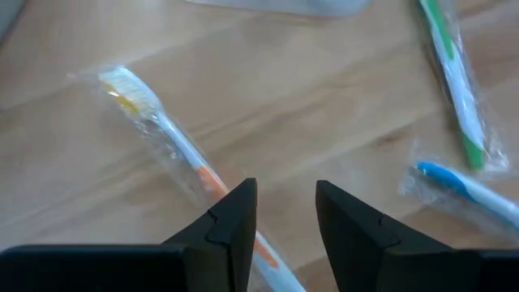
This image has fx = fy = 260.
To get the orange-handled toothbrush @ <209, 179> sliding away from the green toothbrush @ <454, 74>, which side of it do I hit, left or right, camera view?
right
If the gripper is at the image centre, which way, right or left, must it move in the image to reach the green toothbrush @ <454, 74>?
right
